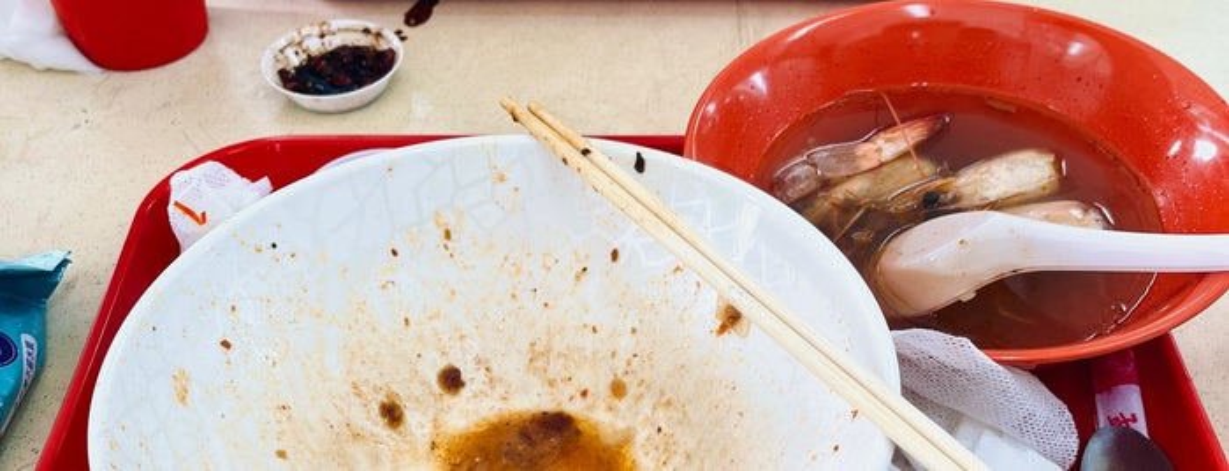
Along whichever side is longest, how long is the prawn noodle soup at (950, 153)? close to 14.1cm
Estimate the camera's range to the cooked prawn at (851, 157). Roughly 49.4cm from the viewpoint.
